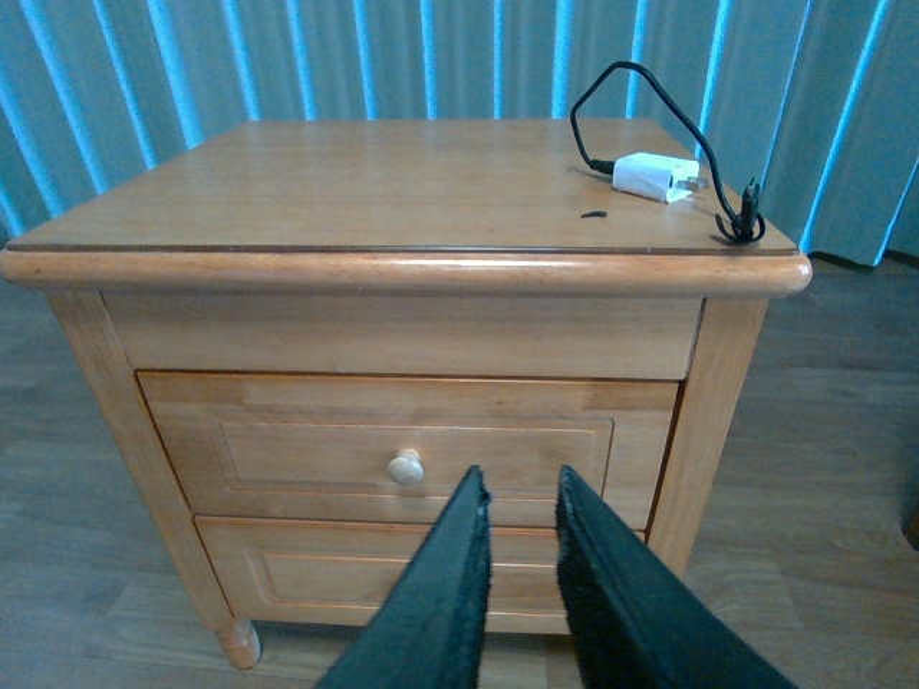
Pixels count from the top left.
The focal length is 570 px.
Need depth of the drawer at (260, 445) from the camera. -> About 42.7 centimetres.
Check the length of the white plug. -> Maybe 6.2 centimetres.
how long is the drawer at (260, 445) actually, not in the image -> Best guess, 36.9 centimetres.
Quick check: how far is the drawer at (260, 445) from the white plug at (658, 178)? -> They're about 34.1 centimetres apart.
What distance is there between the honey-coloured wooden nightstand at (320, 316) and the round knob at (407, 470)? -> Best guess: 12.4 centimetres.
